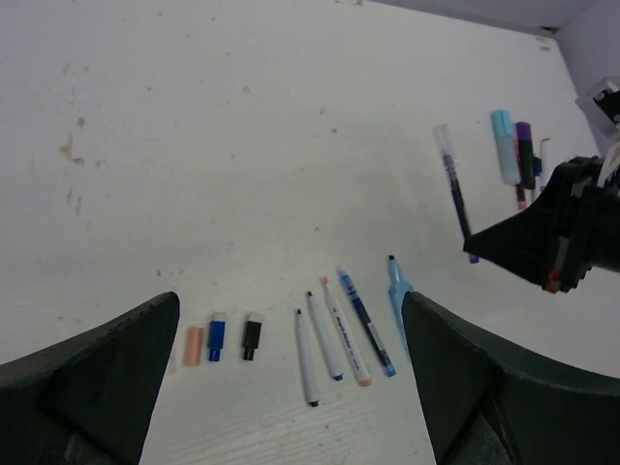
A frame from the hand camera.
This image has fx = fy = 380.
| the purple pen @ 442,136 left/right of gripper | right |
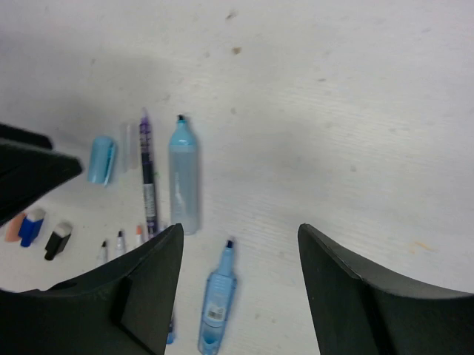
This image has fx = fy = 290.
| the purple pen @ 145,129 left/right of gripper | left |
